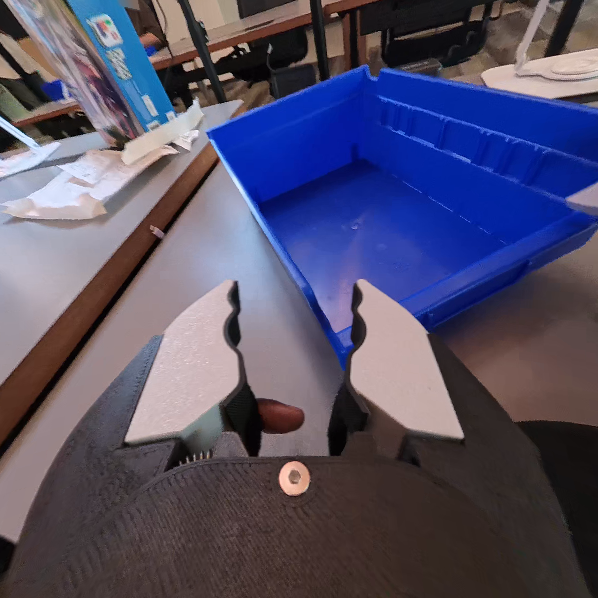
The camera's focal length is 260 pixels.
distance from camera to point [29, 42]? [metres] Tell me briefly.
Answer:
I'd estimate 1.69 m.
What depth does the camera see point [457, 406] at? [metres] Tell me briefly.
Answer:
Roughly 0.07 m.
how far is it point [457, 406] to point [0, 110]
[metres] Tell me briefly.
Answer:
The distance is about 4.60 m.
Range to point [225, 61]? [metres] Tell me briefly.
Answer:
Roughly 1.48 m from the viewpoint.
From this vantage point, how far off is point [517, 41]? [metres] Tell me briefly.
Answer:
Its depth is about 2.47 m.
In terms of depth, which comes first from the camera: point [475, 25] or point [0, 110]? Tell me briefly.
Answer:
It looks like point [475, 25] is nearer.
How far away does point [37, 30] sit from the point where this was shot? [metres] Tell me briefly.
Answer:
I'd say 0.43 m.
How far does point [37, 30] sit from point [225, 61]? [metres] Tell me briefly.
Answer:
Around 1.38 m, point to point.
